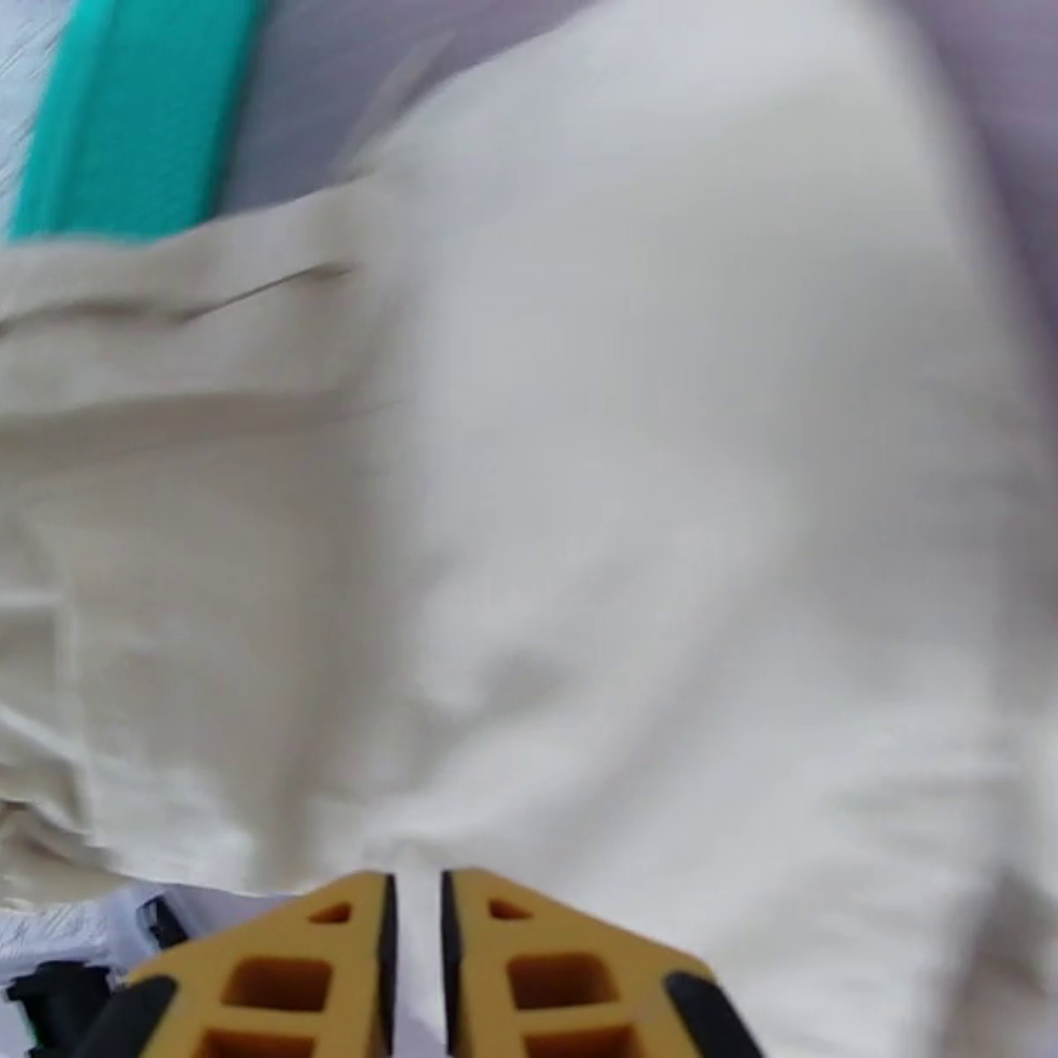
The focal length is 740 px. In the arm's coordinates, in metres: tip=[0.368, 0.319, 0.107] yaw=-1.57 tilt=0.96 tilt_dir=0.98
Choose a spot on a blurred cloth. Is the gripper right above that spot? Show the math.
Blurred cloth: pixel (576, 488)
Where the gripper would land: (764, 746)
Gap right in the picture ≈ -0.057 m
Gap up in the picture ≈ 0.062 m
Picture right, in the arm's axes = (cos(yaw), sin(yaw)) = (cos(-1.57), sin(-1.57)) = (0.001, -1.000)
Picture up, in the arm's axes = (-sin(yaw), cos(yaw)) = (1.000, 0.001)
Move = gap right × picture right + gap up × picture up = -0.057 × (0.001, -1.000) + 0.062 × (1.000, 0.001) = (0.062, 0.057) m
Goal = tip + move = (0.368, 0.319) + (0.062, 0.057) = (0.430, 0.376) m
Distance to move = √(0.062² + 0.057²) = 0.084 m
Lined up (within 0.02 m)? 0.084 ≥ 0.02, so no
